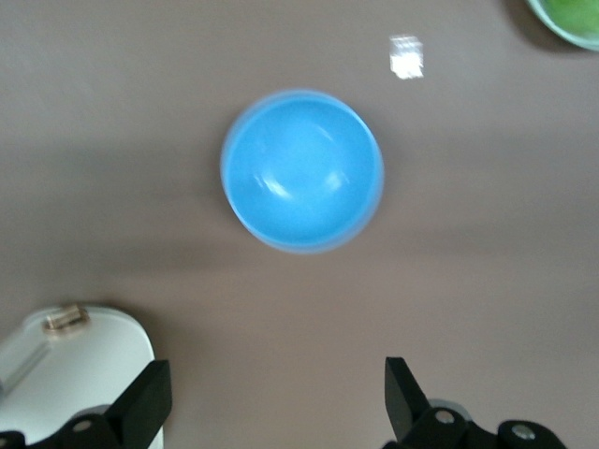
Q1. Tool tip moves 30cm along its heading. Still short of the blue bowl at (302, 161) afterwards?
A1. no

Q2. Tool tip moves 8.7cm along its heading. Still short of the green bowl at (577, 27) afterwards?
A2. yes

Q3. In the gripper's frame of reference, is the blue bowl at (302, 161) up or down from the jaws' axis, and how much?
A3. up by 11.0cm

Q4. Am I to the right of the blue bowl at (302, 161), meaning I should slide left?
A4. no

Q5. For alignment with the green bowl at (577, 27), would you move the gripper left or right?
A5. right

